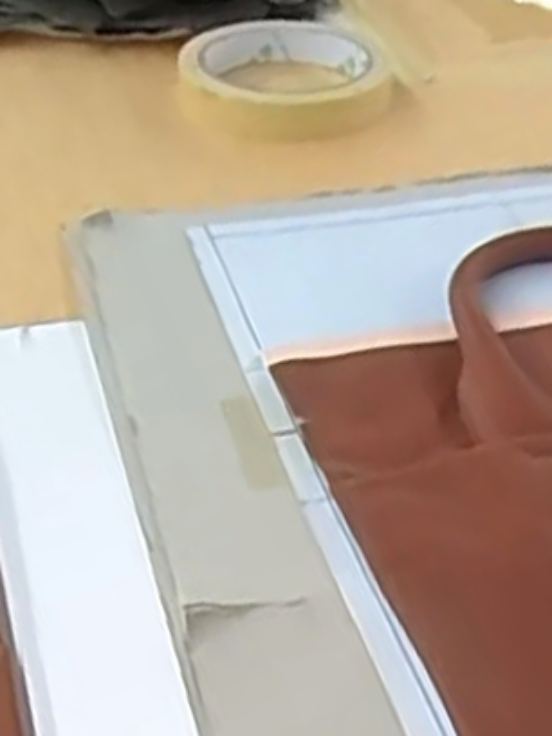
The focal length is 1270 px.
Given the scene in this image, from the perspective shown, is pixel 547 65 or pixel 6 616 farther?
pixel 547 65

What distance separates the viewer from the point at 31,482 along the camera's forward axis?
369 mm

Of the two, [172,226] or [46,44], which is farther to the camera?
[46,44]

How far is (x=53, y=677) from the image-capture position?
304 mm

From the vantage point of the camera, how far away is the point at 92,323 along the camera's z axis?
16.94 inches

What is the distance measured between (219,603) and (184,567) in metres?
0.01

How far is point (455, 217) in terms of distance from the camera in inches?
19.62

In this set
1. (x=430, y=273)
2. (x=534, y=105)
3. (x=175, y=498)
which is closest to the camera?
(x=175, y=498)

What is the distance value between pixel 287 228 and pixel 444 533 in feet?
0.59

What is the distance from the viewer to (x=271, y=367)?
409 mm

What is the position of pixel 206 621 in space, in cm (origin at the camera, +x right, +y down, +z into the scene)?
(-1.7, 6.2, 31.7)

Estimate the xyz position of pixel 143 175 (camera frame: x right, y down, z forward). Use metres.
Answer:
(-0.057, -0.082, 0.540)

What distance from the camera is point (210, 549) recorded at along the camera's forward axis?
1.108ft

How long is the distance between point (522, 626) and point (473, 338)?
4.96 inches

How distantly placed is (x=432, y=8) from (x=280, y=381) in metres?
0.36

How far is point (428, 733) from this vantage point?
0.30 metres

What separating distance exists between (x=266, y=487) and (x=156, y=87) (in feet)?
0.96

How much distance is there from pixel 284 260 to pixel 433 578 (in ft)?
0.57

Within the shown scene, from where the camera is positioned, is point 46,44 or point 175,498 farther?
point 46,44

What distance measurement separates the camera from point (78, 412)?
1.302 ft

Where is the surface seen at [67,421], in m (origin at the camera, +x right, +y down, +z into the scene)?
(-0.064, 0.016, 0.392)

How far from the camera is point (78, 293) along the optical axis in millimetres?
446

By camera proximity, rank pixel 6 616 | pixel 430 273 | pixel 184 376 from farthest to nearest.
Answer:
1. pixel 430 273
2. pixel 184 376
3. pixel 6 616
